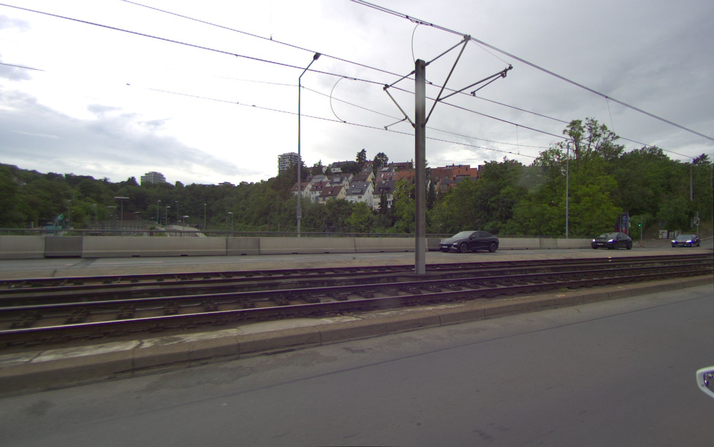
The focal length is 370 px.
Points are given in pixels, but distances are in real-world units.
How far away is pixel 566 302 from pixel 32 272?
12711 millimetres

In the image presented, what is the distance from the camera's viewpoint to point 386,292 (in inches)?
334

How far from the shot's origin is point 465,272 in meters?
11.8

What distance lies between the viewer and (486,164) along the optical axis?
6227 centimetres

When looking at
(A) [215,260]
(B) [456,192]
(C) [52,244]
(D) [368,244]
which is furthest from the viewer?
(B) [456,192]

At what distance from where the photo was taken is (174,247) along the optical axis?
58.0ft

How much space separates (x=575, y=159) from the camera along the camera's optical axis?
46.1 metres

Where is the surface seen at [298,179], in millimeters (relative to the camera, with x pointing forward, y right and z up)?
(23500, -3922, 2857)

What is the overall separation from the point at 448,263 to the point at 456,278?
402 cm

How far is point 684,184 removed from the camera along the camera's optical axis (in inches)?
2734

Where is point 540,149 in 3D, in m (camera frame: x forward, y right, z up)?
(60.11, 29.60, 12.00)

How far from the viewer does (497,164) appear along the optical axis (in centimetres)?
6288

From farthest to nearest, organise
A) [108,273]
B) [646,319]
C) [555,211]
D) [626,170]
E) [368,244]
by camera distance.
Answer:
1. [626,170]
2. [555,211]
3. [368,244]
4. [108,273]
5. [646,319]

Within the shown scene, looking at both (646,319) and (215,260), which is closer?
(646,319)

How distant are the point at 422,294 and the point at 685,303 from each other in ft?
17.3

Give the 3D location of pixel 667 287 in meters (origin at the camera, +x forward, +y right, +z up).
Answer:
(9.33, 7.84, -1.49)

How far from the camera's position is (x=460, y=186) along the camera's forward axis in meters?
59.4

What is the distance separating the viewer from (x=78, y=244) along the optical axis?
15793 millimetres

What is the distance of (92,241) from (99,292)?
36.9 ft

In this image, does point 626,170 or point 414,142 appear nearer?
point 414,142

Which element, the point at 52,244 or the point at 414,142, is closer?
the point at 414,142

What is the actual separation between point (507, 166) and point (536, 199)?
12513mm

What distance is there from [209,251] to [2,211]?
73.5 m
